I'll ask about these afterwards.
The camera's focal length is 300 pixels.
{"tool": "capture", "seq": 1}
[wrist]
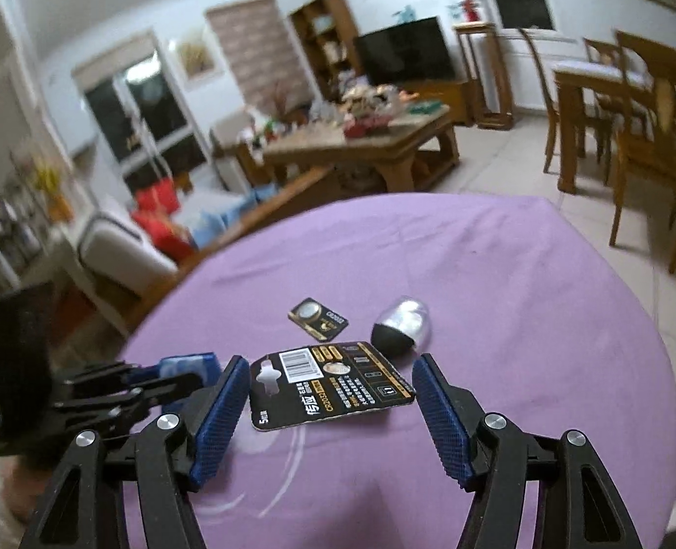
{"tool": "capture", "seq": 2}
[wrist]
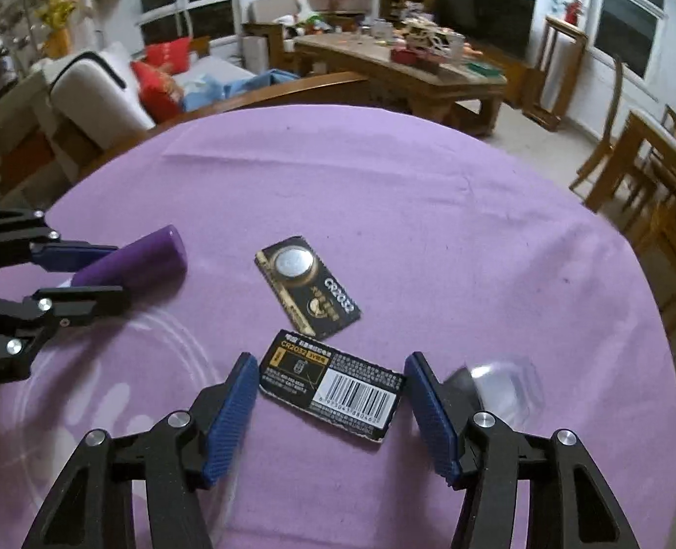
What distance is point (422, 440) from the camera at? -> 11 centimeters.
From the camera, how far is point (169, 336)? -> 13 centimeters.
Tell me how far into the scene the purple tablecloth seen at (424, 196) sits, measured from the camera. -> 19 centimeters.
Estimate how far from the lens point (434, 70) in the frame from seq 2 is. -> 125 centimeters.
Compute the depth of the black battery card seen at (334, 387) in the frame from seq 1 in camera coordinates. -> 12 centimeters.
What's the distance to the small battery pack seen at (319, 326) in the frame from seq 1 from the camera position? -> 25 centimeters.
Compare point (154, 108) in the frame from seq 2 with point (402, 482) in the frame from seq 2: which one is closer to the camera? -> Point (402, 482) in the frame from seq 2.
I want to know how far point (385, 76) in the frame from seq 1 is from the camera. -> 303 centimeters.
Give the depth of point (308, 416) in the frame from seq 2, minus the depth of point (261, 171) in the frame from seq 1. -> -271 centimeters.
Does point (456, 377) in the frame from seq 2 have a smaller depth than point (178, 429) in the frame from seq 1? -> No.
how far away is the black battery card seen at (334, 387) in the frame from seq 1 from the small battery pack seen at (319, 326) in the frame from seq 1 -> 13 centimeters.
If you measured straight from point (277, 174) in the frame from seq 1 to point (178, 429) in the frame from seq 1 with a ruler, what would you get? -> 268 centimeters.
